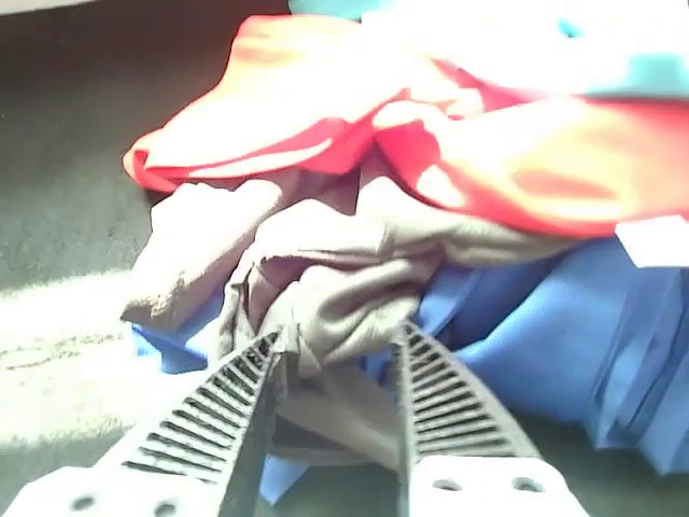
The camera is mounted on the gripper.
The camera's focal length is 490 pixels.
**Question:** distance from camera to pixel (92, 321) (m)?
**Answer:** 0.221 metres

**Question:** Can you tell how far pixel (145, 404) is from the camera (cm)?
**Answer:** 19.9 centimetres

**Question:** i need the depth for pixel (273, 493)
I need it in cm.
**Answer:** 18.4 centimetres

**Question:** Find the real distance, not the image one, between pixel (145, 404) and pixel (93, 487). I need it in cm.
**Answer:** 13.7 centimetres

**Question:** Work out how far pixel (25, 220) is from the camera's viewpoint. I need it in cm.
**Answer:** 26.1 centimetres

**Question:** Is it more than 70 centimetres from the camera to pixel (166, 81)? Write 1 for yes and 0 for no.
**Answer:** 0

